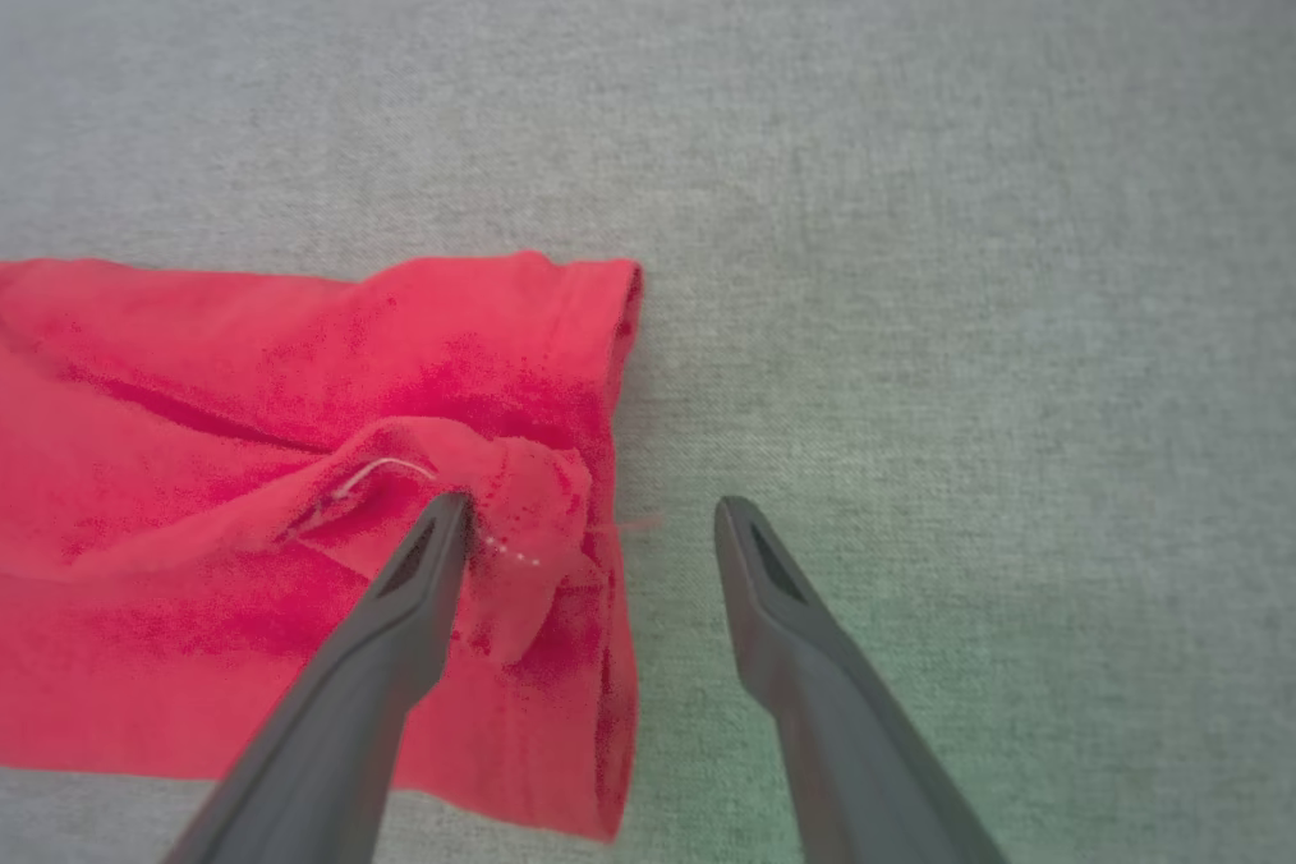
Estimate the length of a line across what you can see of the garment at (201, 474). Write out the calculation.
Physical span: about 12.5 cm
Opposite edges: (198, 778), (204, 273)
Span in the image = sqrt((204 - 198)^2 + (778 - 273)^2) = 505 px
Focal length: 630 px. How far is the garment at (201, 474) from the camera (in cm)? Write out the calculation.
Distance from the camera = focal length * physical span / span in the image = 630 * 12.5 / 505 = 15.6 cm
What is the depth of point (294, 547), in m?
0.148
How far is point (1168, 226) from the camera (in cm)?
13.1
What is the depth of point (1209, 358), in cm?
12.3
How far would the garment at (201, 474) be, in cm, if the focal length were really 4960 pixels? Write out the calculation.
Distance from the camera = focal length * physical span / span in the image = 4960 * 12.5 / 505 = 122.8 cm
